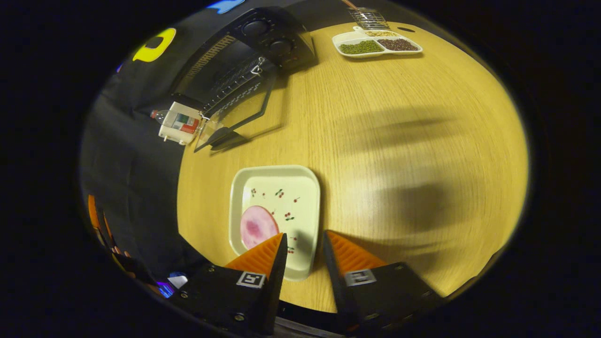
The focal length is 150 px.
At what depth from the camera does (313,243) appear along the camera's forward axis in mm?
130

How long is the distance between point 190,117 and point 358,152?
1.759 feet

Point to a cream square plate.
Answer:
(281, 188)

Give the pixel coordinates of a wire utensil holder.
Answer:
[368,16]

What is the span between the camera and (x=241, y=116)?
20.6 cm

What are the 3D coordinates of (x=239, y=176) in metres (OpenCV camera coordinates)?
(-0.088, 0.007, 0.202)

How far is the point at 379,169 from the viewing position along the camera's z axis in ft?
0.414

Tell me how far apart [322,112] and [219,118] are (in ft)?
0.732

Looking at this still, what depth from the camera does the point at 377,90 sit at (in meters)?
0.139

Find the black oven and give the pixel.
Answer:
(263,33)

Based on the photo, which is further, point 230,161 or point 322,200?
point 230,161

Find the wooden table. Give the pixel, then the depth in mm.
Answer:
(399, 140), 119 mm

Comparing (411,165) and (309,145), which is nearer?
(411,165)

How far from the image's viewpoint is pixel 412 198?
0.339ft

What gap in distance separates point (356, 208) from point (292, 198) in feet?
0.227

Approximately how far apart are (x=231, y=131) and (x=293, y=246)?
19.8cm

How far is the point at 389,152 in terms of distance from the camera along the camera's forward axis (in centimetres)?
12.3

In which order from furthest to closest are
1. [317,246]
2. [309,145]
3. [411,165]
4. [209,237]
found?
[209,237], [309,145], [317,246], [411,165]

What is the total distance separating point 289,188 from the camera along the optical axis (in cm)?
16.9

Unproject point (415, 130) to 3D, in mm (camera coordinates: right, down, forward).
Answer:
(111, -46, 111)

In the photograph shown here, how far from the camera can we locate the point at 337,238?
0.390 feet
